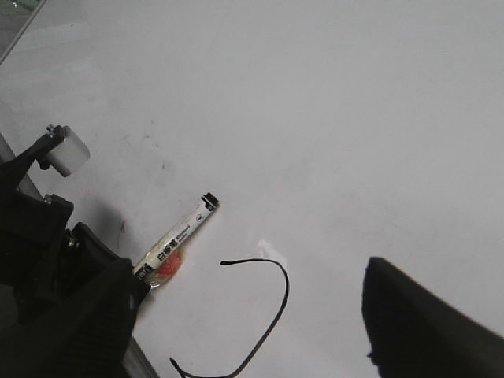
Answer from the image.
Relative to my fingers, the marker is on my left.
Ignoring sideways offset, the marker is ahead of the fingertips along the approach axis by eight inches.
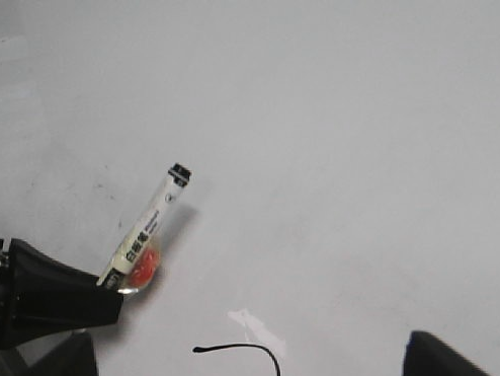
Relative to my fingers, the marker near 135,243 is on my left.
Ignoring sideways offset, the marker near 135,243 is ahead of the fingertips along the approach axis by eight inches.
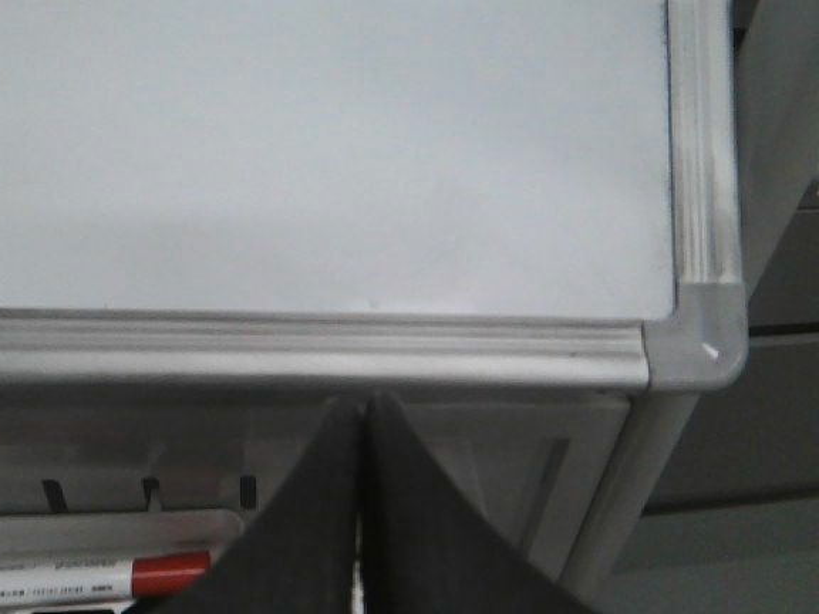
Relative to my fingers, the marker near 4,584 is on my left.
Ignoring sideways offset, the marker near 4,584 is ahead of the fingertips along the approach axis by five inches.
